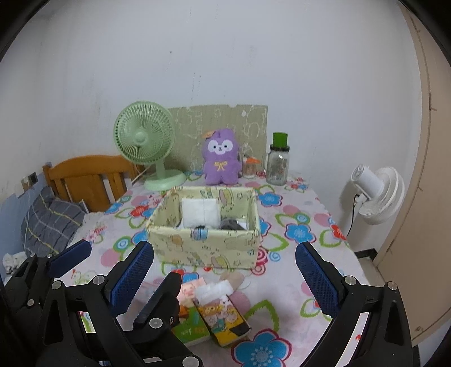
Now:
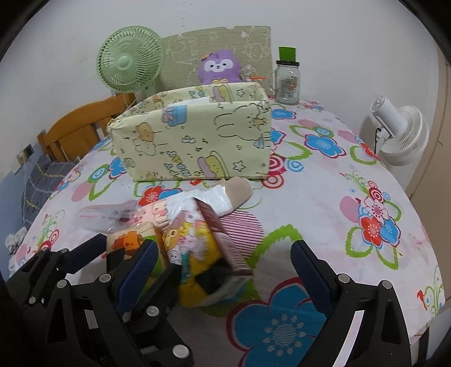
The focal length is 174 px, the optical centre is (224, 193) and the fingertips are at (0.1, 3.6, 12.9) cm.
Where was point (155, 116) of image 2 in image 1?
[186, 233]
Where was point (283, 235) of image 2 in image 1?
[262, 305]
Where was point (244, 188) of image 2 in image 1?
[240, 277]
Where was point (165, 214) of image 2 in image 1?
[192, 294]
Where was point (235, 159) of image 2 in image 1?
[235, 259]
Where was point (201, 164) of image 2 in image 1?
[212, 260]
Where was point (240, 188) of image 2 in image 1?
[238, 280]
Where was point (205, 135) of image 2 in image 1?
[217, 246]
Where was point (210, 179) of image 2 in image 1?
[217, 267]
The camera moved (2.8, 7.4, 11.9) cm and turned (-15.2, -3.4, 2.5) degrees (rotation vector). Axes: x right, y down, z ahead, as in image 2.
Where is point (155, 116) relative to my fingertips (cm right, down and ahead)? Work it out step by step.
In image 1: (186, 233)
Lens distortion: too large to triangulate
Depth ≈ 16.0 cm
Right of the camera ≈ -7.2 cm
Down from the camera ≈ -8.0 cm
From the fingertips = (right, down, depth) − fingertips = (-7.2, -8.0, 16.0) − (0.1, 3.6, 12.9) = (-7.3, -11.6, 3.1) cm
If I closed now, would that point be between the fingertips? no
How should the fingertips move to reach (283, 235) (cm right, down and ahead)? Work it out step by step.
In image 1: (262, 305)
Lens distortion: too large to triangulate
Depth ≈ 15.5 cm
Right of the camera ≈ 5.6 cm
Down from the camera ≈ 4.0 cm
From the fingertips = (right, down, depth) − fingertips = (5.6, 4.0, 15.5) − (0.1, 3.6, 12.9) = (5.5, 0.4, 2.6) cm
If I closed now, would that point be between the fingertips? no
